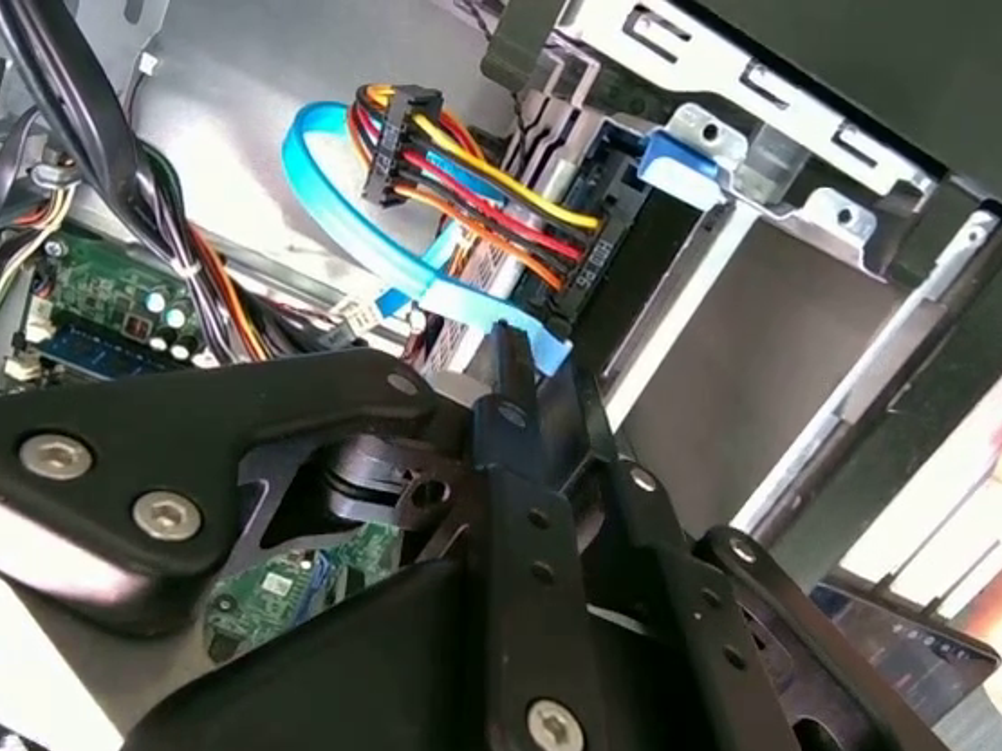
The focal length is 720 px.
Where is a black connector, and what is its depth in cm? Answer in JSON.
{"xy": [408, 100], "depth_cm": 14.5}
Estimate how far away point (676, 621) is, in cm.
8.6
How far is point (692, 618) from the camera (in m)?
0.09
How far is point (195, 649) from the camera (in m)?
0.07
